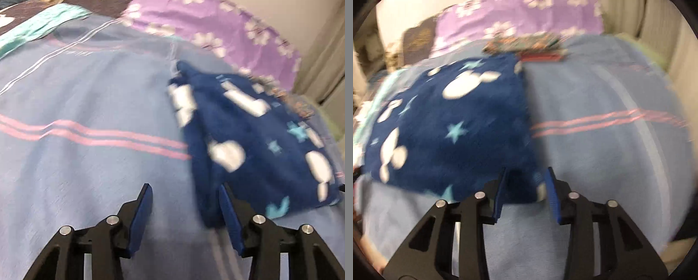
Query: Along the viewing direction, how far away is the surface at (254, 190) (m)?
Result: The surface at (254, 190) sits about 0.135 m away.
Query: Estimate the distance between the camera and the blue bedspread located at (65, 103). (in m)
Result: The camera is 0.176 m from the blue bedspread located at (65, 103).
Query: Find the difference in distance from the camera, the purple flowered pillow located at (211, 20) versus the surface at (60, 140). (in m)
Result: by 0.773 m
